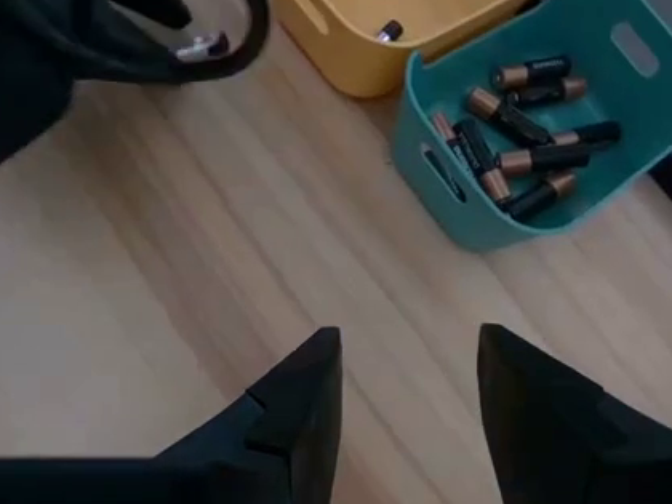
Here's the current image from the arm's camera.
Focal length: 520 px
- the teal plastic tray at (644, 127) depth: 0.279 m
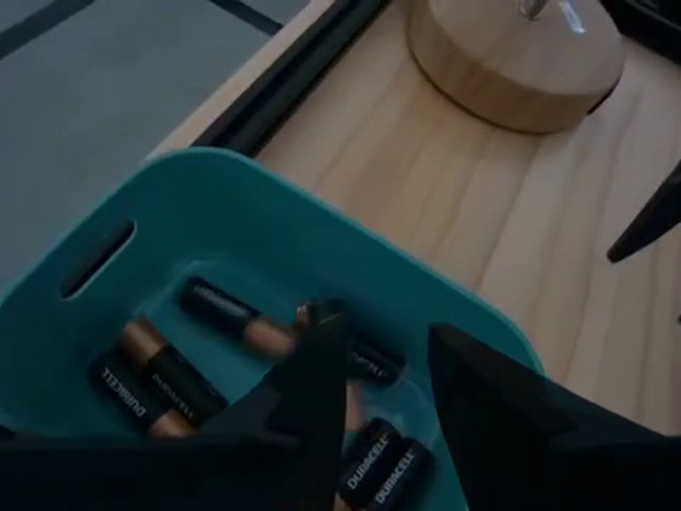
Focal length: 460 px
- the point at (561, 337) depth: 0.221 m
